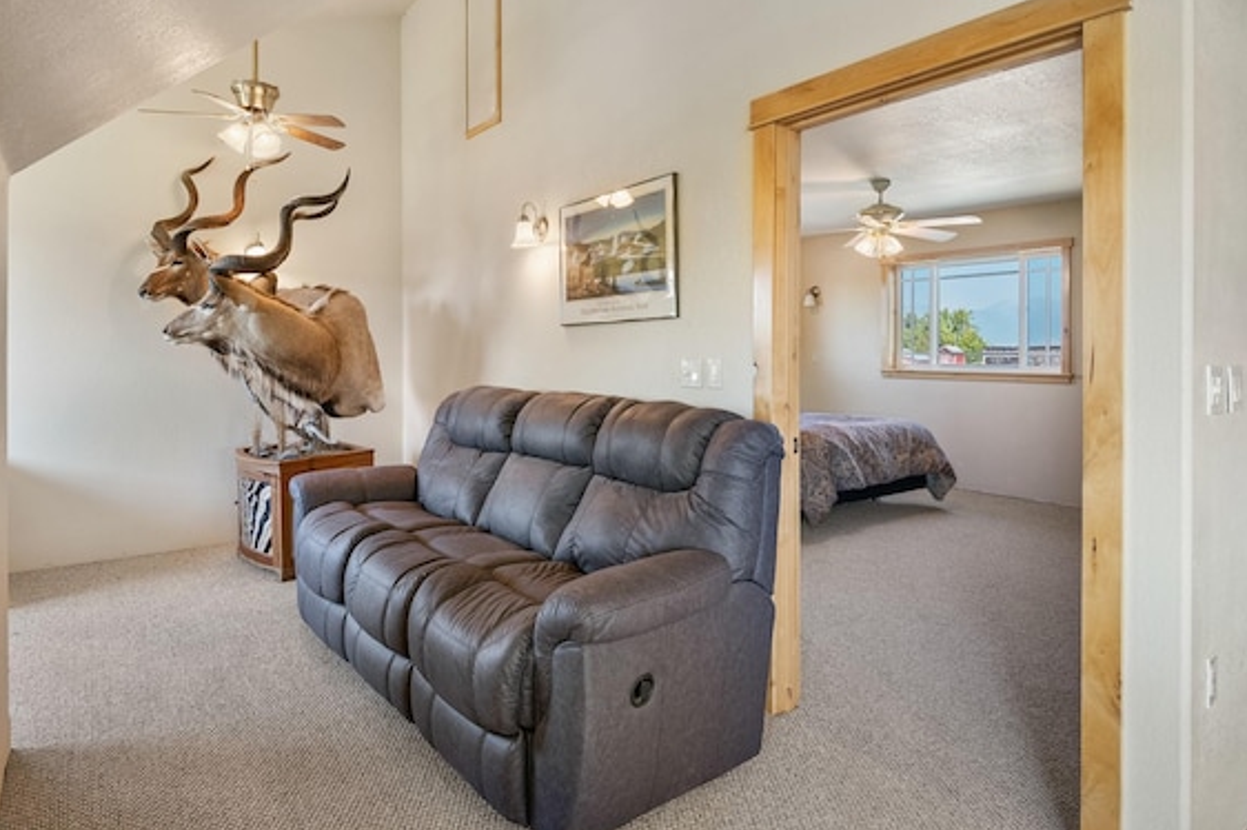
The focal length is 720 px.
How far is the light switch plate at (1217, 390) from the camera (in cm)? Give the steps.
Edges: (1216, 365), (1216, 415)
Actual size ≈ 12.2 cm
Apparent size = 415 - 365 = 50 px
Distance from the camera = focal length × actual size / apparent size = 720 × 12.2 / 50 = 175.7 cm
